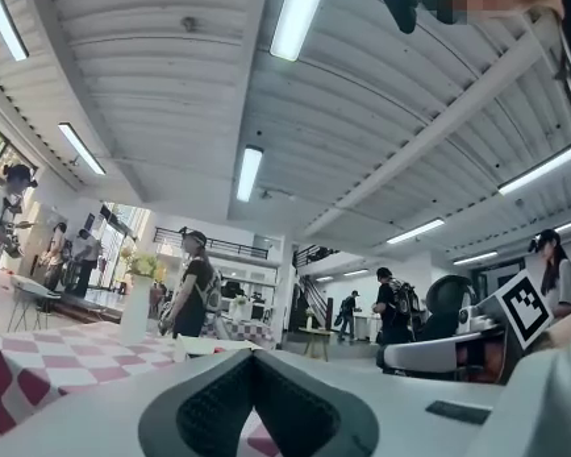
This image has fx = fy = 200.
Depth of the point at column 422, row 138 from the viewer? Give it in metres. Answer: Approximately 1.935 m
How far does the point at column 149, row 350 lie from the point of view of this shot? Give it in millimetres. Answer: Approximately 472 mm
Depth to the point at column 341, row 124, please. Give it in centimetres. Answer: Approximately 209.2 cm
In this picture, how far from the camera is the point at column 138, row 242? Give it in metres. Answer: Approximately 4.112 m
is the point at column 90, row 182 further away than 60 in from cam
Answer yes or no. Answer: Yes
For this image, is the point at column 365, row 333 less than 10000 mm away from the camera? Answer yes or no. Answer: Yes
